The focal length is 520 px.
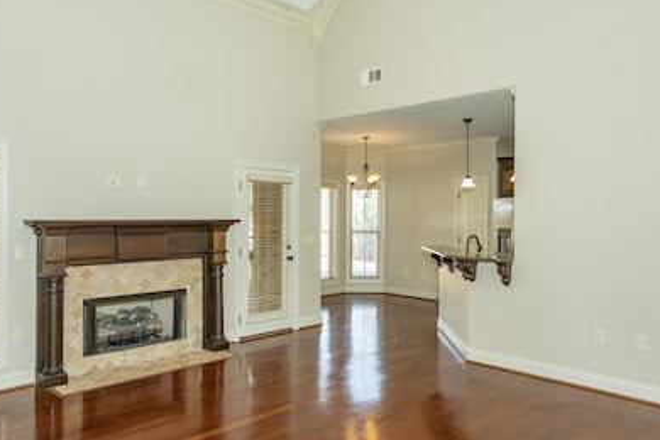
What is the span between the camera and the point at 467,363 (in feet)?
16.9

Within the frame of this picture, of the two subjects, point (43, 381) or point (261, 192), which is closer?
point (43, 381)

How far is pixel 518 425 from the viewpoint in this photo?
3.64 meters

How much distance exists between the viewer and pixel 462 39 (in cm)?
519

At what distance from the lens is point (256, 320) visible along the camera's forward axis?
634cm

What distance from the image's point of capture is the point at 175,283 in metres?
5.58

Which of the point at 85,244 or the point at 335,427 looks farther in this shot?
the point at 85,244

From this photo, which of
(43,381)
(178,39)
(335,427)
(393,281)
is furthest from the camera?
(393,281)

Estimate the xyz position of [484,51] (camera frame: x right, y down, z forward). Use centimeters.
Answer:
(153, -166, 502)

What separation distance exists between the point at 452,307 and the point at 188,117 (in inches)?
146

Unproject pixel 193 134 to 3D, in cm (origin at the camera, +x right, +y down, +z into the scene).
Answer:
(-149, -94, 578)

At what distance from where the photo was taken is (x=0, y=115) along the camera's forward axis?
451cm

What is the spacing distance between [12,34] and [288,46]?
3.07 metres

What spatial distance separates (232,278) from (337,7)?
363 centimetres

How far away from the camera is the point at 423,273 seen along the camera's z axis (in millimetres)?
9216

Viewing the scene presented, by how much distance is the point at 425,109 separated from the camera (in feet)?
19.4

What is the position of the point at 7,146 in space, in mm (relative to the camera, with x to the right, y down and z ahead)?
(-2749, -630, 4556)

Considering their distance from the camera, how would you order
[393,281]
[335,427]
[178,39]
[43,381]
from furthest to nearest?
[393,281] → [178,39] → [43,381] → [335,427]

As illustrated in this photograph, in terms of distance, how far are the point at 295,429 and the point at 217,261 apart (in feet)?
8.38

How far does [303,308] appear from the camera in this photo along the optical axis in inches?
268

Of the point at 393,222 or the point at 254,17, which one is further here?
the point at 393,222

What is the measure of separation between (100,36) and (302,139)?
2.61 meters

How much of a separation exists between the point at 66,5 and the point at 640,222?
539cm
